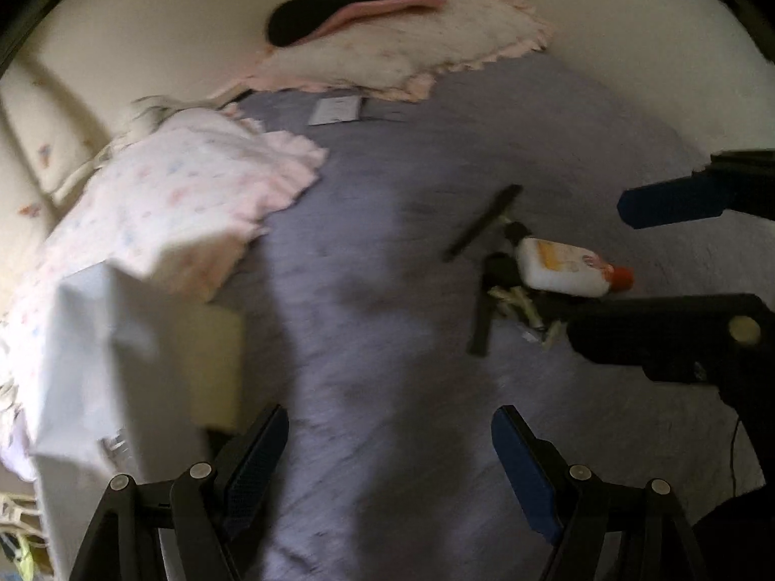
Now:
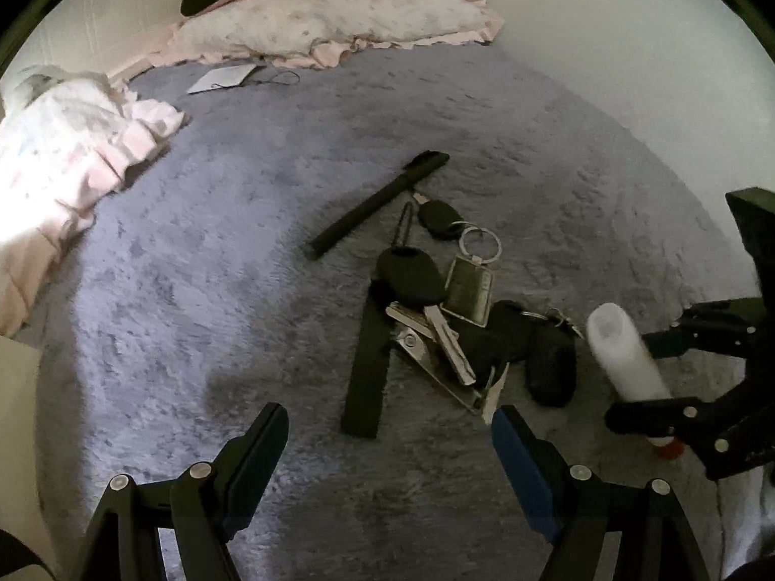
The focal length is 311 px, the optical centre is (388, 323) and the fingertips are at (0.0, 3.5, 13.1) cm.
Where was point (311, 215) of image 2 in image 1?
[442, 234]
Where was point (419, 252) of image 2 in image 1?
[507, 255]
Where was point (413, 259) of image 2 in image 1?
[504, 259]
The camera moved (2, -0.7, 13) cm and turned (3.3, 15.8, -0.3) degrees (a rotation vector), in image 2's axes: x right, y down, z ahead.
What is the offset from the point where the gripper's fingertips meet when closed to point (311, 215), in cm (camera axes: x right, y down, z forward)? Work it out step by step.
In image 1: (442, 234)
Lens distortion: too large to triangulate
Estimated depth ≈ 17.7 cm
Right of the camera ≈ -4.7 cm
Down from the camera ≈ -6.5 cm
Offset = (right, down, depth) - fingertips = (-4.7, -6.5, 17.7) - (0.0, 3.5, 13.1) = (-4.7, -10.0, 4.6) cm
Between the fingers? no
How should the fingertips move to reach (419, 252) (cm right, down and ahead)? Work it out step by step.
In image 1: (507, 255)
Lens distortion: too large to triangulate
Estimated depth ≈ 16.9 cm
Right of the camera = (x - centre x) · depth / focal length = (419 - 388) · 16.9 / 311 = 1.7 cm
Down from the camera = (y - centre y) · depth / focal length = (252 - 323) · 16.9 / 311 = -3.9 cm
Offset = (right, down, depth) - fingertips = (1.7, -3.9, 16.9) - (0.0, 3.5, 13.1) = (1.7, -7.4, 3.8) cm
Between the fingers? no
